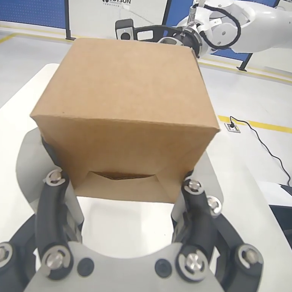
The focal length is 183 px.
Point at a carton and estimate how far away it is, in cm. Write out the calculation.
Location: (125, 107)
Edges: (31, 113), (219, 127)
Size in pixels = sqrt((219 - 31)**2 + (127 - 113)**2) = 189 px
Actual size ~ 8.1 cm
Depth = focal length * actual size / size in pixels = 183 * 8.1 / 189 = 7.8 cm
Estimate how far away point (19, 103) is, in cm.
44.3
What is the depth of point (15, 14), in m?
2.68
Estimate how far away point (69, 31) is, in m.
2.79
